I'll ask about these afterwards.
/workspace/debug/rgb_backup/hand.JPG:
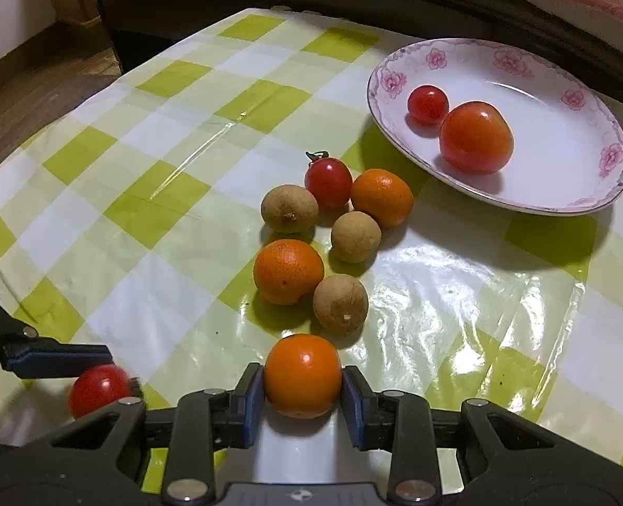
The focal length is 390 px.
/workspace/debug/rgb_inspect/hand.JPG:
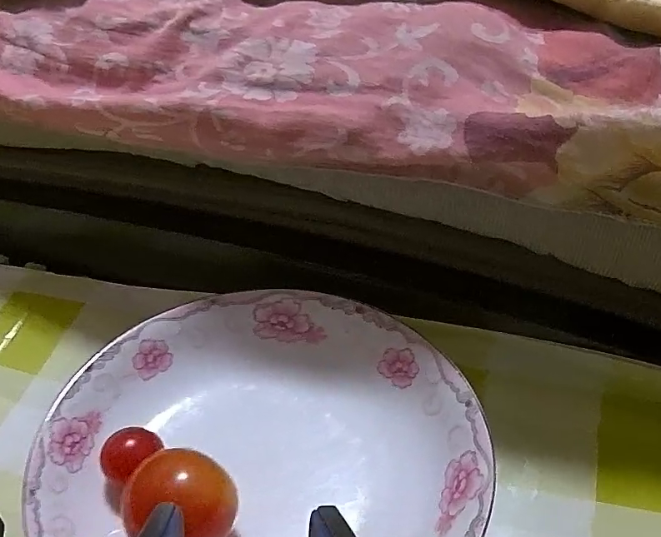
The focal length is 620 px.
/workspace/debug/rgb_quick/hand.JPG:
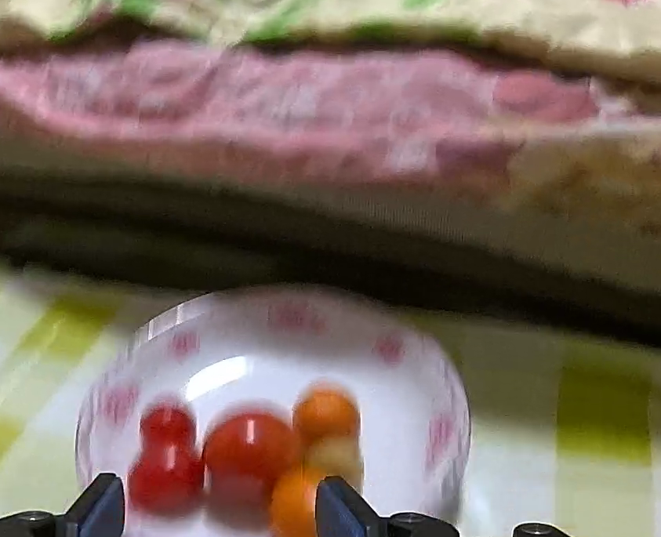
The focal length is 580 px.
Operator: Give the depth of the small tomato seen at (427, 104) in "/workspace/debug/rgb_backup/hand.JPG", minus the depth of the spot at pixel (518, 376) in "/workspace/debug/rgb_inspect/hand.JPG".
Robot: -4 cm
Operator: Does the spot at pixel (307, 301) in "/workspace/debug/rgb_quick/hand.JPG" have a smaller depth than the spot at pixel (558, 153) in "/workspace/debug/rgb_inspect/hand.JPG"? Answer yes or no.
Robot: no
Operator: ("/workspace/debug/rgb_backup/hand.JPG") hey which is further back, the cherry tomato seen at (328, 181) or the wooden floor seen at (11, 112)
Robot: the wooden floor
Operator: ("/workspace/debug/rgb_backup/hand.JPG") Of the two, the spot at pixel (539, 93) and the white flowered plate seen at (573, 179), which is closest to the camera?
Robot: the white flowered plate seen at (573, 179)
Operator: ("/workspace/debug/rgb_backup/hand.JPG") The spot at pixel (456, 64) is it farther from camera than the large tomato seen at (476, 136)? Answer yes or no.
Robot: yes
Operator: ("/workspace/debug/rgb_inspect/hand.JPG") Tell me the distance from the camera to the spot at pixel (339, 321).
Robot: 28 cm
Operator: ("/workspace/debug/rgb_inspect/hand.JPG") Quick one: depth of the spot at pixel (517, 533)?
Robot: 22 cm
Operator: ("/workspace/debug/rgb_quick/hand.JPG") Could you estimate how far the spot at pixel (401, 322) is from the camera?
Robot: 30 cm
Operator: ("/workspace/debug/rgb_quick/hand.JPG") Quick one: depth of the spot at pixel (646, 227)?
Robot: 25 cm
